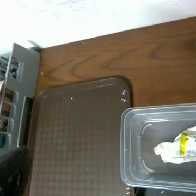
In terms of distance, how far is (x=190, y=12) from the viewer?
414mm

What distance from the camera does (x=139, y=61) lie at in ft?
1.486

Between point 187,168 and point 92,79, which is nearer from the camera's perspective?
point 187,168

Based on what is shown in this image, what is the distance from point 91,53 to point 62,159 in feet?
0.999

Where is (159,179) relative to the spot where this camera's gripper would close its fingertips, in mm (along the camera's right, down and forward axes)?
(113, 128, 247)

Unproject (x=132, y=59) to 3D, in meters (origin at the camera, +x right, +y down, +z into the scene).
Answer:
(0.092, -0.102, 0.464)

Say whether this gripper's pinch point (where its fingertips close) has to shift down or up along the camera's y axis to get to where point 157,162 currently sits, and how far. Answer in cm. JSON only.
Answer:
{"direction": "down", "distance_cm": 10.2}

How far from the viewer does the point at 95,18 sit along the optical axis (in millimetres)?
466

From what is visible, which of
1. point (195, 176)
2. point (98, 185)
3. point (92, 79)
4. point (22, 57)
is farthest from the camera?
point (22, 57)

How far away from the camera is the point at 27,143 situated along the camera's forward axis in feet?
1.729

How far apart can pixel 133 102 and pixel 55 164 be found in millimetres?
256

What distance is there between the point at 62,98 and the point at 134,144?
25.6cm

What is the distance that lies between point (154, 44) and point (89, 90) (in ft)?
0.693

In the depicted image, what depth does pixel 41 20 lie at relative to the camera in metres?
0.492

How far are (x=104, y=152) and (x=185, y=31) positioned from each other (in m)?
0.360

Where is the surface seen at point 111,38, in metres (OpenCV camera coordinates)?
(0.042, -0.172, 0.513)

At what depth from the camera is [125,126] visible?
0.318m

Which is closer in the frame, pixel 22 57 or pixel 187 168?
pixel 187 168

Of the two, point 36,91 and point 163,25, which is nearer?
point 163,25

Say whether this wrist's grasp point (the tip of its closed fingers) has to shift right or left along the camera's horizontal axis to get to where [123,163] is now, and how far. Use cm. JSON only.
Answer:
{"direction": "right", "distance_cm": 3.5}

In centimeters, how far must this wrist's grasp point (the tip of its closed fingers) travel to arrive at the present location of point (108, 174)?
33.6

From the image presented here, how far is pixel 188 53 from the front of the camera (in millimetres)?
403

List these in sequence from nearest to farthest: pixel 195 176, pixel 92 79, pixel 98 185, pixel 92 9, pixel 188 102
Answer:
1. pixel 195 176
2. pixel 188 102
3. pixel 98 185
4. pixel 92 9
5. pixel 92 79

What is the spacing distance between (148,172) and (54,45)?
0.477 meters

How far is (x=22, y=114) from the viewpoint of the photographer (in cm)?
53.0

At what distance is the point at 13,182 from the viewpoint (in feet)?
0.287

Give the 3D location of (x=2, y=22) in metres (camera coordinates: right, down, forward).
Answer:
(-0.263, -0.210, 0.511)
